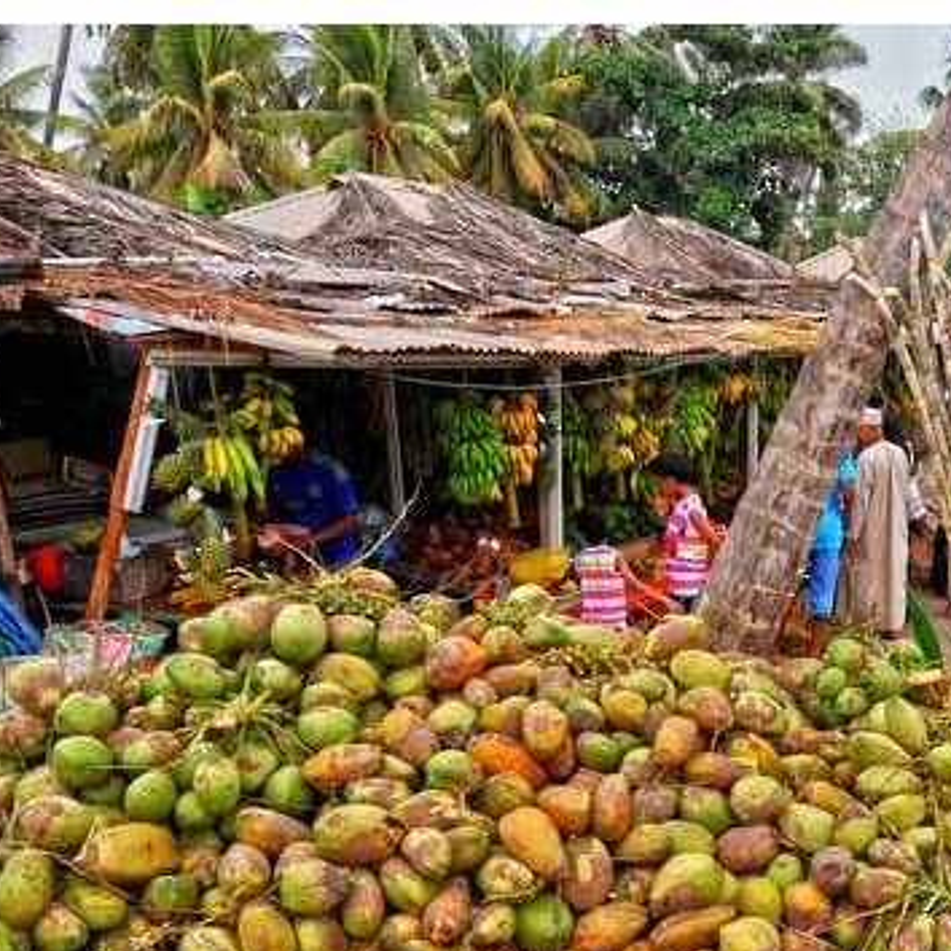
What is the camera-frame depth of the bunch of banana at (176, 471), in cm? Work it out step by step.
Opposite edges: (180, 444), (180, 492)
Physical span across the line of sight: about 24.0 cm
Span in the image = 492 - 444 = 48 px
Focal length: about 1230 px
Depth = focal length * physical span / span in the image = 1230 * 24.0 / 48 = 615.0 cm
